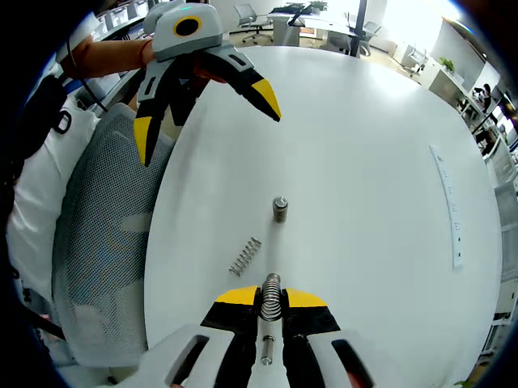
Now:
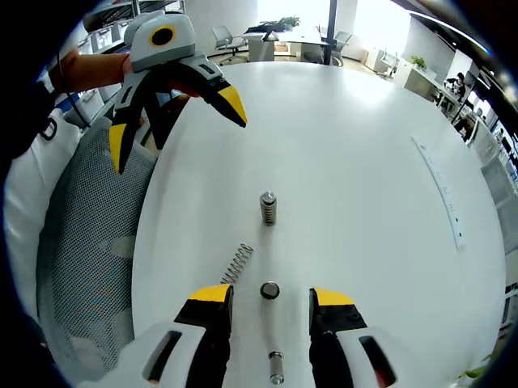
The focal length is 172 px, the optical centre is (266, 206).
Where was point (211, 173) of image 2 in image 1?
[229, 163]
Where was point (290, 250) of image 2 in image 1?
[296, 247]
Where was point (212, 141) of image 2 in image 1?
[231, 129]
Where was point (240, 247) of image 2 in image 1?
[250, 240]
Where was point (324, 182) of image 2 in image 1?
[336, 184]
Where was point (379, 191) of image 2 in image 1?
[388, 200]
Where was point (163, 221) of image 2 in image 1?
[180, 207]
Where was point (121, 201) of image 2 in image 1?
[138, 185]
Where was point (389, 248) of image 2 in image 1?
[387, 257]
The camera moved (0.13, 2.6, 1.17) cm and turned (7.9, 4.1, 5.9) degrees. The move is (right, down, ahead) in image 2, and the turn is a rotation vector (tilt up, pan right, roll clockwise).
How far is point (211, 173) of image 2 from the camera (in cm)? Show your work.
In image 1: (229, 163)
Lens distortion: small
Corrected for the turn = (229, 163) rotated by (-7.9, -4.1, -5.9) degrees = (214, 192)
Disparity in y = 192 - 173 = 19 px
Pixels from centre = 192 - 206 = -14 px
Depth = (focal length · move down - pixels from centre · move ahead) / disparity = (172 · 2.6 - (-14) · 1.17) / 19 = (447.2 - (-16.38)) / 19 = 463.58 / 19 = 24.4 cm
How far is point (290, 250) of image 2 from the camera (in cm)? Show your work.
In image 1: (296, 247)
Lens distortion: small
Corrected for the turn = (296, 247) rotated by (-7.9, -4.1, -5.9) degrees = (290, 270)
Disparity in y = 270 - 250 = 20 px
Pixels from centre = 270 - 206 = 64 px
Depth = (focal length · move down - pixels from centre · move ahead) / disparity = (172 · 2.6 - 64 · 1.17) / 20 = (447.2 - 74.88) / 20 = 372.32 / 20 = 18.6 cm
